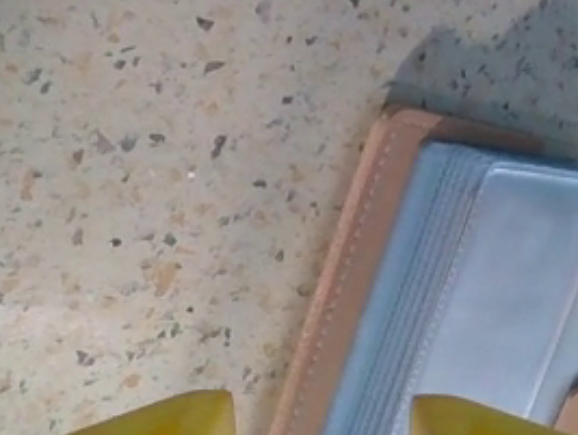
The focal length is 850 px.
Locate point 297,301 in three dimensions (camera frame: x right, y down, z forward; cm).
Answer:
(0.2, 1.6, 17.1)

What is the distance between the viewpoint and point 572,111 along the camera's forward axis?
8.08 inches

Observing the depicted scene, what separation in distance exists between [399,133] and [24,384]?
80 millimetres

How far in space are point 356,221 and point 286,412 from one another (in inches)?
1.60

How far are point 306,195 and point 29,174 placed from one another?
55mm

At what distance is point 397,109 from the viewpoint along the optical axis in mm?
159

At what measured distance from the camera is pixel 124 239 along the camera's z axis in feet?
0.457

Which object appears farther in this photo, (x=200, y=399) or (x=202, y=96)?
(x=202, y=96)

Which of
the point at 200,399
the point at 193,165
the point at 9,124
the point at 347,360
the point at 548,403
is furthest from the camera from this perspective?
the point at 548,403

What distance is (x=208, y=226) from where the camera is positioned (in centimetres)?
14.9

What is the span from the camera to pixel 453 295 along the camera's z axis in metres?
0.177

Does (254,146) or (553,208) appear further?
(553,208)

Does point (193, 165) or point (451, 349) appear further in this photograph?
point (451, 349)

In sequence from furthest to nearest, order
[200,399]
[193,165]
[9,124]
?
[193,165]
[9,124]
[200,399]

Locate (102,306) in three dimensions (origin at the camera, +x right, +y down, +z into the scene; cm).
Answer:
(-3.1, 1.4, 14.2)

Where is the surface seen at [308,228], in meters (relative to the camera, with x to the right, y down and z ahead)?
(0.004, 0.002, 0.164)

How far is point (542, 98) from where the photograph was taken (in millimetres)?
195

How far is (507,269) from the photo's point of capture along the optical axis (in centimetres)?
18.6

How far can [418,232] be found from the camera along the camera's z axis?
168 millimetres

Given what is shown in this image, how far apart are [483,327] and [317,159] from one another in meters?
0.060

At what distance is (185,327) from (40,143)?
0.156 feet

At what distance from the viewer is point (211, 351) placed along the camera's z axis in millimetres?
162
